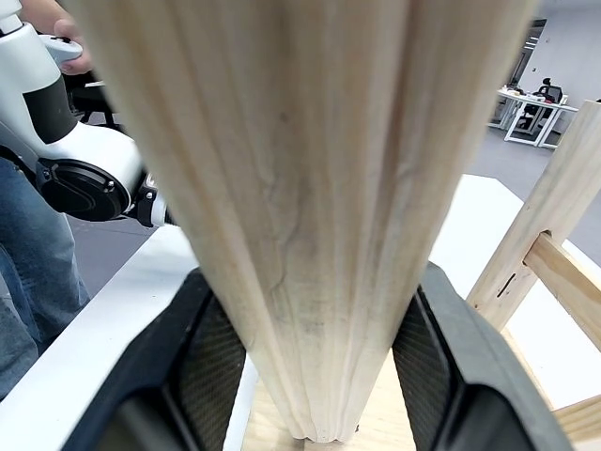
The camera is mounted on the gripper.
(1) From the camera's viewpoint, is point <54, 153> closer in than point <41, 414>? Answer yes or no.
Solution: No
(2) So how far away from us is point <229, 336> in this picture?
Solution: 76 mm, roughly.
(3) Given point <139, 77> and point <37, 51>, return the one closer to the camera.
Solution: Point <139, 77>.
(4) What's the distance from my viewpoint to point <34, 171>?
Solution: 261 mm, roughly.
